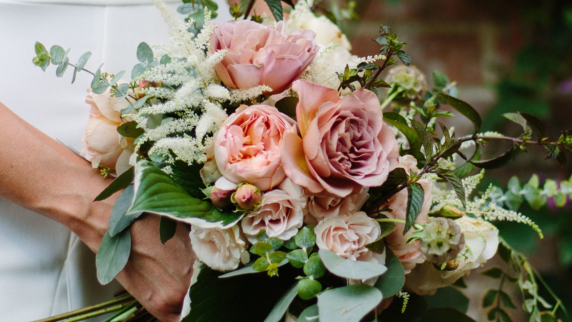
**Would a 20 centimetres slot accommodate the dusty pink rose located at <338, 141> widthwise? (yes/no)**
yes

